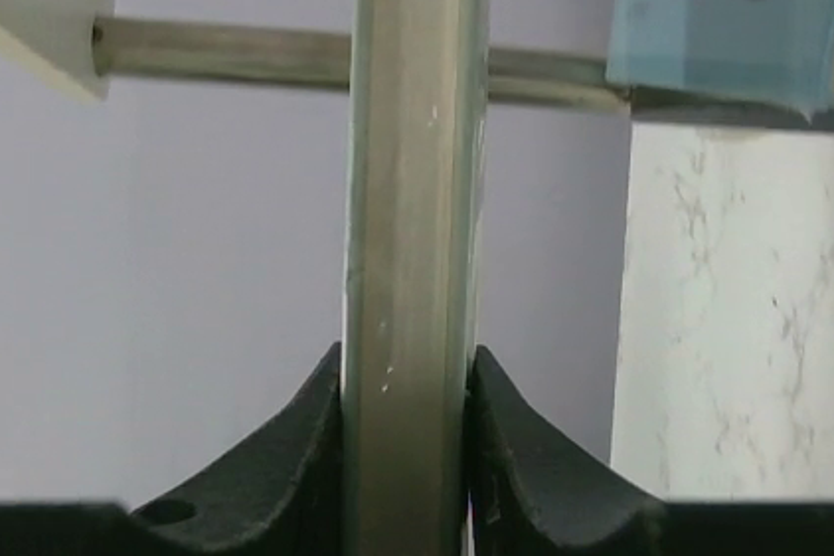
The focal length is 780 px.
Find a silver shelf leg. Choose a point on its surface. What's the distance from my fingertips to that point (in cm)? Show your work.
Where the fingertips would meet: at (411, 357), depth ~ 14.9 cm
Silver shelf leg: at (417, 68), depth ~ 10.5 cm
Ahead = object depth - fingertip depth = 10.5 - 14.9 = -4.4 cm
Right of the fingertips ~ 0.1 cm
Down from the fingertips ~ -4.5 cm
Distance = sqrt(ahead**2 + right**2 + down**2) = sqrt((-4.4)**2 + 0.1**2 + (-4.5)**2) = 6.3 cm
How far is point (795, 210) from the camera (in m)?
0.391
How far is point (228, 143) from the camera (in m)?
0.641
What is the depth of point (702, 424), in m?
0.473
